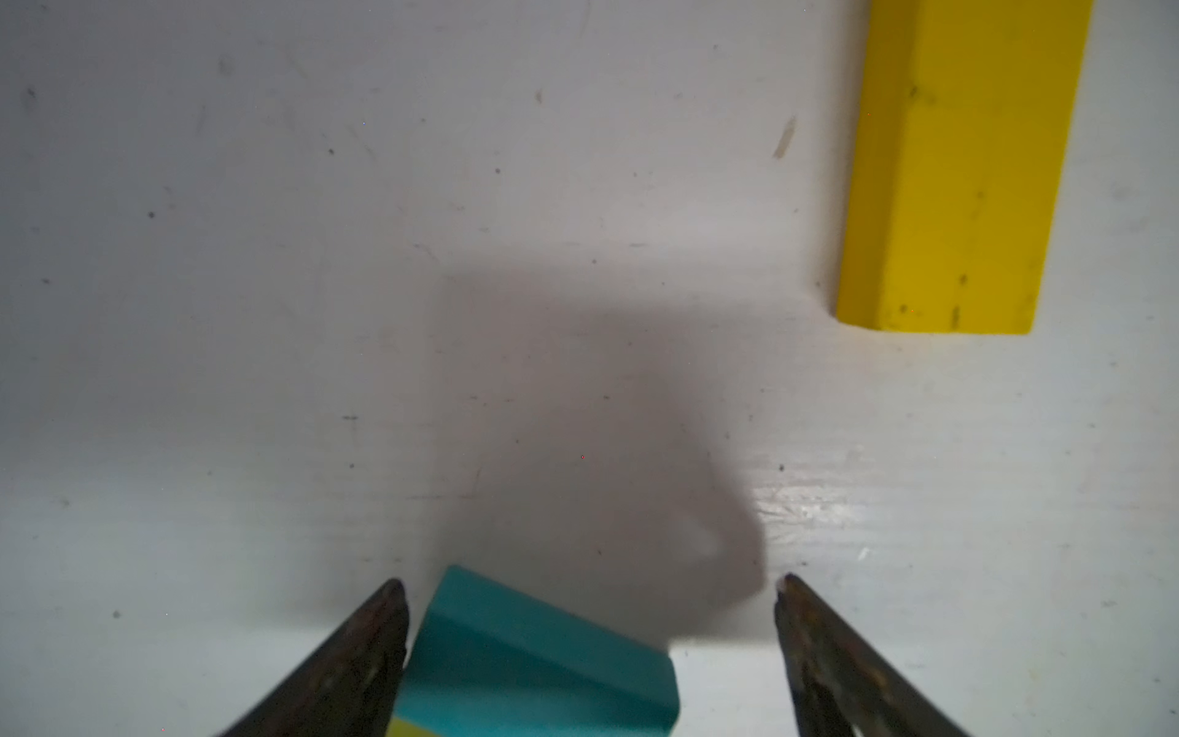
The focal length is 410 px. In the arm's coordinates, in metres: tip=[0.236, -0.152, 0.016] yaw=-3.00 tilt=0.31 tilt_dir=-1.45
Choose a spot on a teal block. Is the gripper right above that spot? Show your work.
Teal block: pixel (536, 656)
Spot straight below the gripper: (586, 574)
Offset right in the image: about -0.011 m
Offset up in the image: about -0.008 m
Image right, in the arm's axes = (cos(yaw), sin(yaw)) = (cos(-3.00), sin(-3.00)) = (-0.990, -0.141)
Image up, in the arm's axes = (-sin(yaw), cos(yaw)) = (0.141, -0.990)
Move = offset right * image right + offset up * image up = -0.011 * (-0.990, -0.141) + (-0.008) * (0.141, -0.990) = (0.010, 0.009) m
Goal = tip + move = (0.236, -0.152) + (0.010, 0.009) = (0.246, -0.143) m
Distance to move = sqrt(0.010^2 + 0.009^2) = 0.013 m
Lined up (within 0.02 m)? 0.013 < 0.02, so yes
